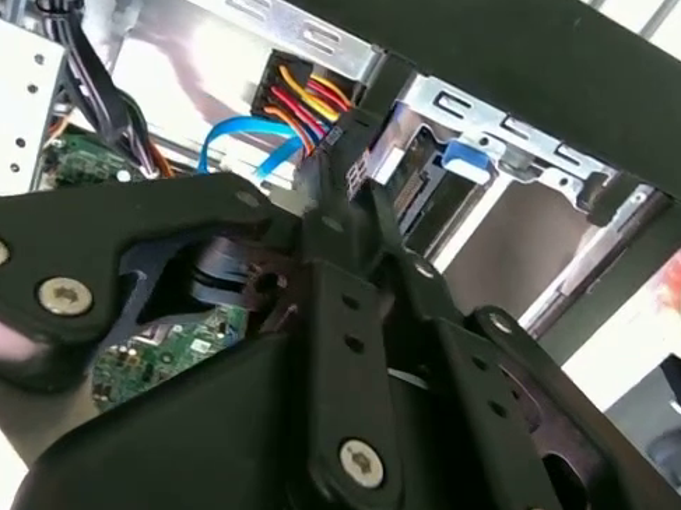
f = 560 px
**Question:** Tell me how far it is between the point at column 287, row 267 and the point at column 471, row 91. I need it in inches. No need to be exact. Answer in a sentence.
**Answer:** A string stretched from the point at column 287, row 267 to the point at column 471, row 91 would measure 3 in.

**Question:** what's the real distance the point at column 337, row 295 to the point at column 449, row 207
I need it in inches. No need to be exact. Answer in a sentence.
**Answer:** The Euclidean distance from the point at column 337, row 295 to the point at column 449, row 207 measures 5 in.

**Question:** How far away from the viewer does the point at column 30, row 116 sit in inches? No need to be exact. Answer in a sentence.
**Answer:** The point at column 30, row 116 lies at roughly 7 in from the camera.

